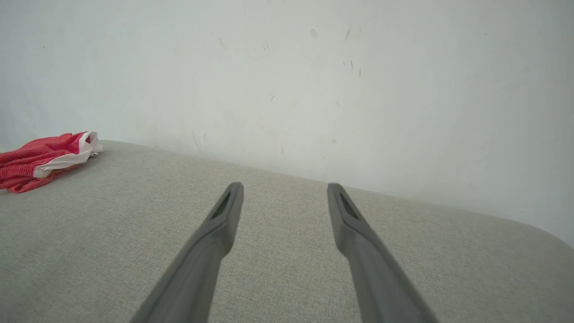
Given pixel (446,87) and pixel (423,256), the farther one from the lens is pixel (446,87).
Given pixel (471,53) and pixel (44,312), the farther one from the lens is pixel (471,53).
Given pixel (134,193) and pixel (270,31), the farther one from the lens is pixel (270,31).
